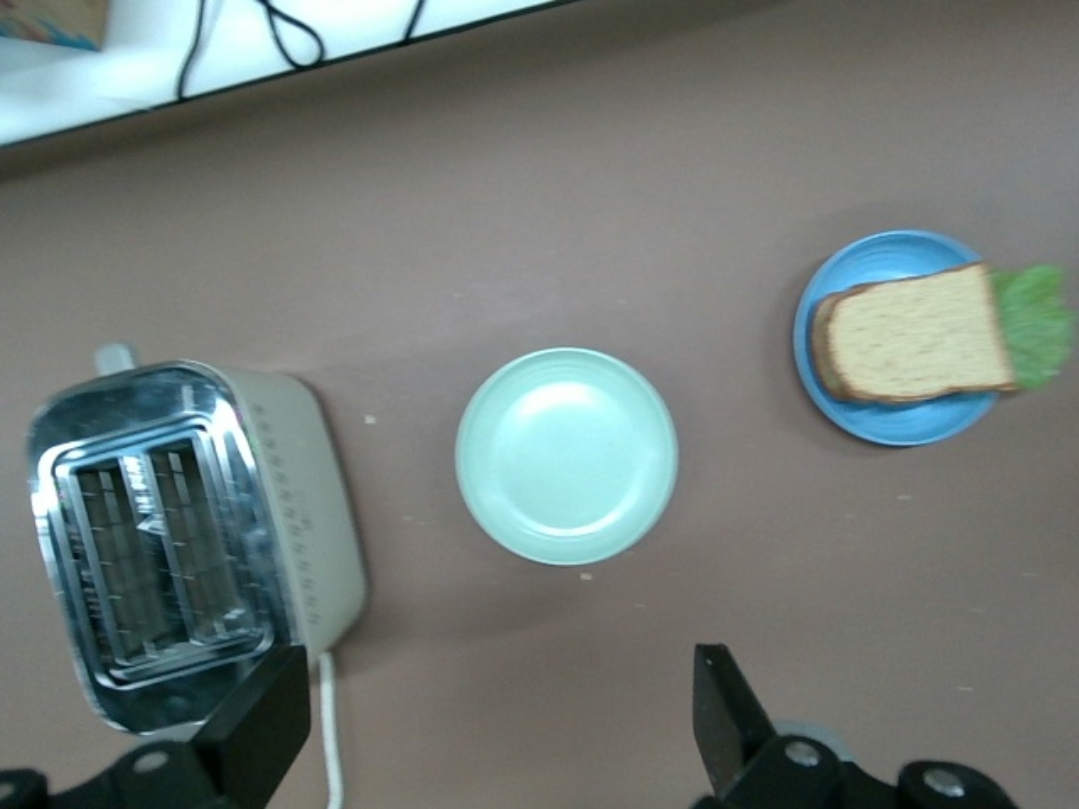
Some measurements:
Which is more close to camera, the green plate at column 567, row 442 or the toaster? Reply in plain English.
the toaster

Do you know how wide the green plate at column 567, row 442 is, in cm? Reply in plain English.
About 20 cm, judging by the image.

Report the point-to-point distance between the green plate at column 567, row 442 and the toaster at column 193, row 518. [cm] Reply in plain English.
My estimate is 31 cm.

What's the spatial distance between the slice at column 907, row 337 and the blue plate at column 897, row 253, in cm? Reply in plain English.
Looks like 10 cm.

